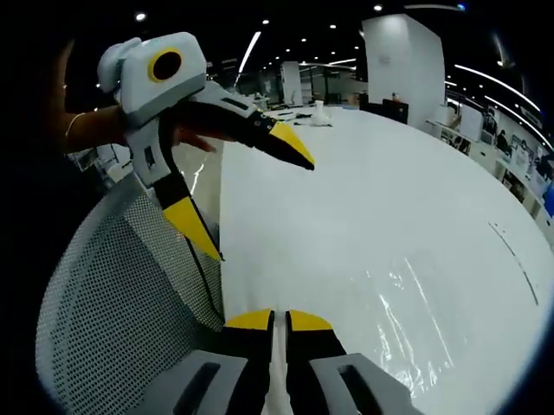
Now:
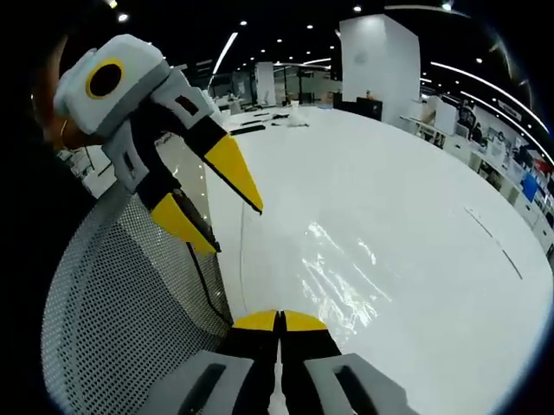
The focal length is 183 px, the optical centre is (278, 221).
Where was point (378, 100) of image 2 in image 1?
[404, 103]
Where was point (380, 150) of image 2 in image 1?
[404, 152]
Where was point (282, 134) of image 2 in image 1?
[305, 133]
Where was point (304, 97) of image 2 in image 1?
[330, 97]
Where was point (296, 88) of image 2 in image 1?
[322, 88]
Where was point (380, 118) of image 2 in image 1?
[406, 122]
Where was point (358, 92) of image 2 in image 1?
[384, 93]
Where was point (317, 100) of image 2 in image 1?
[344, 101]
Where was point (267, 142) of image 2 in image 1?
hidden
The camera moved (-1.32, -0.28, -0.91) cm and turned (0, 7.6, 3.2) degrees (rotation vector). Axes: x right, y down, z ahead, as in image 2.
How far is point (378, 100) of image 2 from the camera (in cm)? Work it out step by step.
In image 1: (404, 103)
Lens distortion: too large to triangulate
Depth by eye ≈ 184.5 cm
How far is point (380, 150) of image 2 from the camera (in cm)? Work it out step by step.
In image 1: (404, 152)
Lens distortion: too large to triangulate
Depth by eye ≈ 55.1 cm
